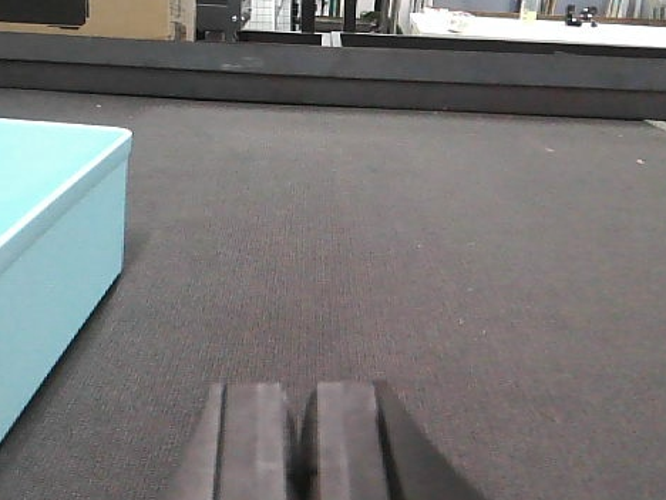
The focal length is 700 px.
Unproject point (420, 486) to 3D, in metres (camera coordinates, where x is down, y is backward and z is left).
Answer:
(0.030, -0.091, -0.011)

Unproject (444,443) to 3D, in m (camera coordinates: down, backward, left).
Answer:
(0.093, -0.342, -0.053)

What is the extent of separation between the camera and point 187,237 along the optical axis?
0.542m

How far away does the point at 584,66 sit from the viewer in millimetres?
944

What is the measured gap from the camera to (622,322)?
45.9 centimetres

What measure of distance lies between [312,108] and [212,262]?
475 mm

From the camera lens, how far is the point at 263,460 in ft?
0.299

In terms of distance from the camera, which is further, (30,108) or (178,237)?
(30,108)

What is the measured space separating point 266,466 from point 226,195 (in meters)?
0.550

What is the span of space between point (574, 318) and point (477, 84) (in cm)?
55.5

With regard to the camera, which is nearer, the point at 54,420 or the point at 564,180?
the point at 54,420

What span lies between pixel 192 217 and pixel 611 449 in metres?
0.361

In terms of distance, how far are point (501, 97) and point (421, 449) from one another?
0.913 m

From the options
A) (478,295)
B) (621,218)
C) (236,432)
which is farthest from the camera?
(621,218)

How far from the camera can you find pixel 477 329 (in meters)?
0.440

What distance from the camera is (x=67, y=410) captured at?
344mm

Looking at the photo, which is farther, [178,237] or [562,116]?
[562,116]

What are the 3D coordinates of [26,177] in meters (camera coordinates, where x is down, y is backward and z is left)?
(-0.049, -0.464, 0.206)

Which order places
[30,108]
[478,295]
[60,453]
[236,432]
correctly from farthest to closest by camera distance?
[30,108] → [478,295] → [60,453] → [236,432]

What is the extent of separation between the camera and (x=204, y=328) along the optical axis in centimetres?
42.1

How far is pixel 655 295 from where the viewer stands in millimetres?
498

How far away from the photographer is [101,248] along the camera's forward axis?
42.4cm

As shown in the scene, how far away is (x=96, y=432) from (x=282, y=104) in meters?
0.683
